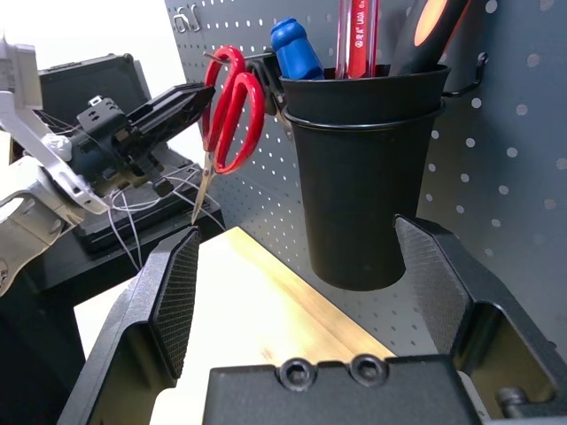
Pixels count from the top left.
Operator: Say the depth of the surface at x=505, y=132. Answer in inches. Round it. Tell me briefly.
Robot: About 7 inches.
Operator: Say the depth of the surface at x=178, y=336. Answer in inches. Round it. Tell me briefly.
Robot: About 4 inches.
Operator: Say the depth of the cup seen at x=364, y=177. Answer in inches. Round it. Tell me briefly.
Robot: About 6 inches.
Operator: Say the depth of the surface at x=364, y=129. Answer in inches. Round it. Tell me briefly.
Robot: About 6 inches.
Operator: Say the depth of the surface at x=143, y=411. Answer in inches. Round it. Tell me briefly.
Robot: About 3 inches.
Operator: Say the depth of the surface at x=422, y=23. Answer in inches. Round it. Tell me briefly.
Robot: About 6 inches.
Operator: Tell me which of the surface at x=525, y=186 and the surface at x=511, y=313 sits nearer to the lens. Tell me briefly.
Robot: The surface at x=511, y=313 is nearer.
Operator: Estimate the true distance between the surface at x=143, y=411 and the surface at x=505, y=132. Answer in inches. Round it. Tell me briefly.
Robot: It comes to 8 inches.
